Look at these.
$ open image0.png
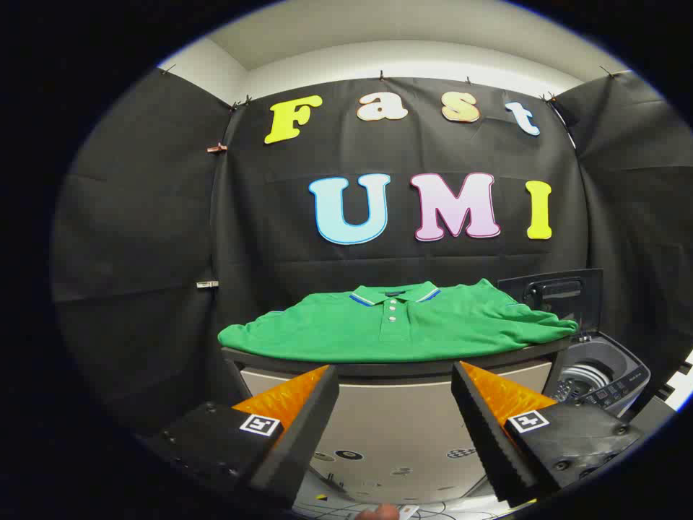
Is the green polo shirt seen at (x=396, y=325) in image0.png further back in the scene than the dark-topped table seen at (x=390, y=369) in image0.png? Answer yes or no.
yes
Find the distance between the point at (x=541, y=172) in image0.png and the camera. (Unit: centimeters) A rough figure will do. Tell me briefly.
It's about 78 centimetres away.
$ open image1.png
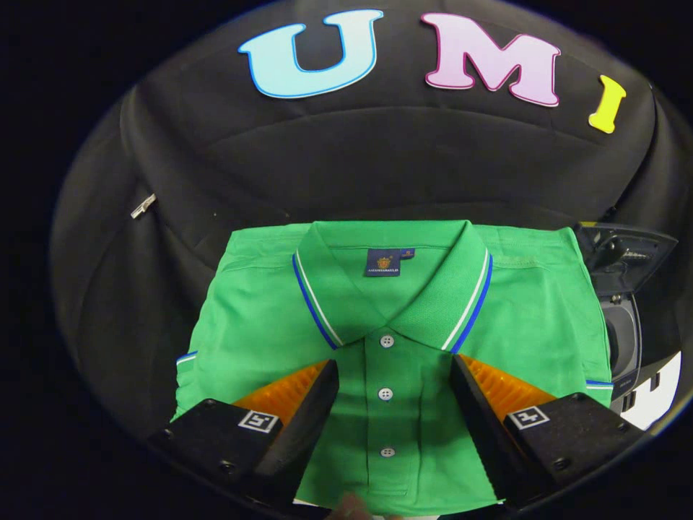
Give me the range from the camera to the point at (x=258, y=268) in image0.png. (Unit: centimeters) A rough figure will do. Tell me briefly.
100 centimetres, roughly.
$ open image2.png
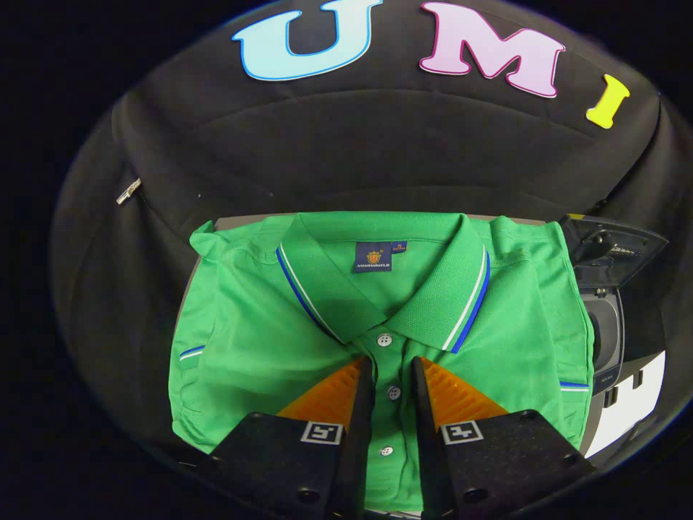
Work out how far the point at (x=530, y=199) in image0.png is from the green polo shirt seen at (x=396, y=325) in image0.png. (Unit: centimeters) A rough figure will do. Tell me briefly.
Roughly 102 centimetres in a straight line.
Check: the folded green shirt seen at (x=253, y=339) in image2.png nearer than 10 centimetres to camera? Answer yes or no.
no
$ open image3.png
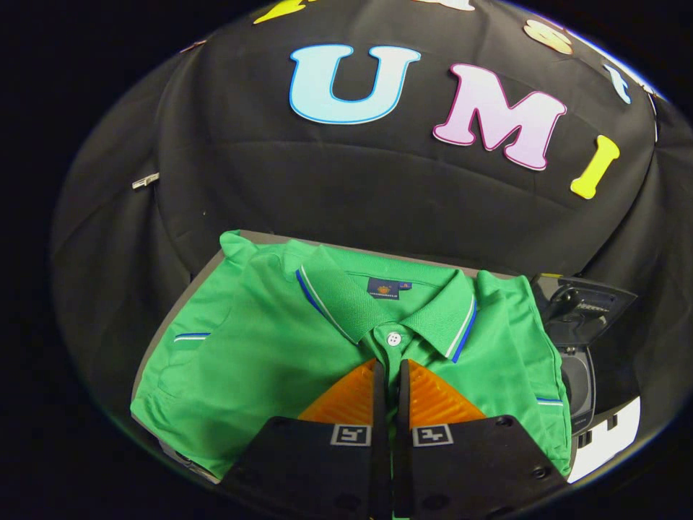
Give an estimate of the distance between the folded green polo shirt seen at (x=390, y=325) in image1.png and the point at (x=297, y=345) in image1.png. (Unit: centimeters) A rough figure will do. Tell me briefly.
Around 7 centimetres, point to point.
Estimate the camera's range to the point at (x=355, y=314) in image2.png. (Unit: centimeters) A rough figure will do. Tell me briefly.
I'd say 16 centimetres.
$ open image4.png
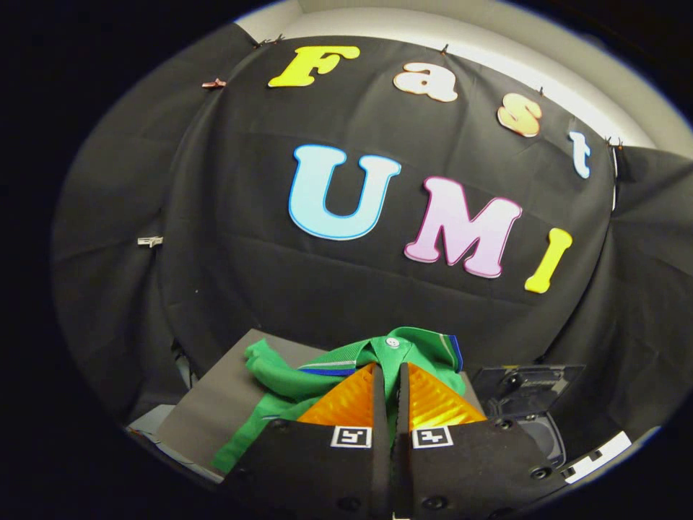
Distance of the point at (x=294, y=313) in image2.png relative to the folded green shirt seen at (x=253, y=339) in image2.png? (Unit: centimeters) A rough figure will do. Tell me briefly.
~4 centimetres
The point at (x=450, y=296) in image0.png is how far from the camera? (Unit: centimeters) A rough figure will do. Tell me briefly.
The camera is 36 centimetres from the point at (x=450, y=296) in image0.png.
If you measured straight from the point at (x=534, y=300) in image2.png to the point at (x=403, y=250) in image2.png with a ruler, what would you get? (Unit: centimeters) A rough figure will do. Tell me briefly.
It's about 12 centimetres.
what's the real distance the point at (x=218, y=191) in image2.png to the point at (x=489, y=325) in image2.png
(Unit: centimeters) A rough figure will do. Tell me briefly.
About 84 centimetres, straight-line.
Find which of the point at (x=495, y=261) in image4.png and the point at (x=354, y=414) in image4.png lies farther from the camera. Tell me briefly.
The point at (x=495, y=261) in image4.png, I'd say.
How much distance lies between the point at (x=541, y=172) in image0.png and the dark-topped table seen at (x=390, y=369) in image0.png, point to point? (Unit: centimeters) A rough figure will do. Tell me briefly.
roughly 124 centimetres
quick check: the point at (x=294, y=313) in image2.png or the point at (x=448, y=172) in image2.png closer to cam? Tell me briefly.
That would be the point at (x=294, y=313) in image2.png.
